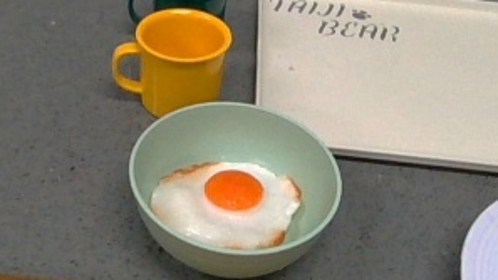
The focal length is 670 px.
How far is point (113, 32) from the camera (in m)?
0.668
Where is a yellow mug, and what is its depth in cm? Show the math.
Location: (181, 44)
Edges: (116, 48), (222, 72)
Span in the image = sqrt((222 - 116)^2 + (72 - 48)^2) = 109 px
True span: about 8.8 cm
Distance from the camera = focal length * true span / span in the image = 670 * 8.8 / 109 = 54.1 cm
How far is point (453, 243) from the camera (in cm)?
46.3
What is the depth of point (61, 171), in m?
0.500
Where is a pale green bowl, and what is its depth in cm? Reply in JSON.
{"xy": [212, 131], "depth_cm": 48.4}
